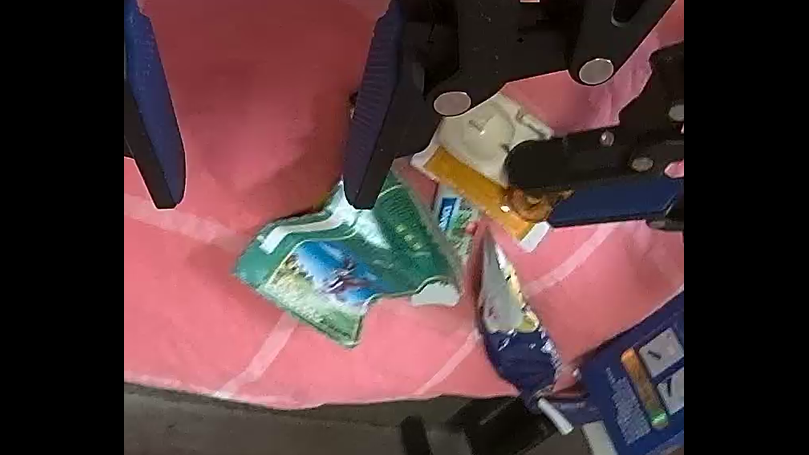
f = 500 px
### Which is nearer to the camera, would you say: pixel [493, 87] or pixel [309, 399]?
Pixel [493, 87]

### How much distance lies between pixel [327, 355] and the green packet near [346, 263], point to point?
0.06 meters

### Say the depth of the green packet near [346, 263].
0.19 meters

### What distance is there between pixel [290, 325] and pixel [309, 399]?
0.07 meters

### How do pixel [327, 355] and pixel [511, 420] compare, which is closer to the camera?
Pixel [327, 355]

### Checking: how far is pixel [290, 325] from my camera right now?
0.21 meters

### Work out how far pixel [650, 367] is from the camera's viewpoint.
0.27 meters

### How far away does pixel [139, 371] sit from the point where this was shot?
0.20 meters

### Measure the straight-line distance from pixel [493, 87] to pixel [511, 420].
1.48 meters

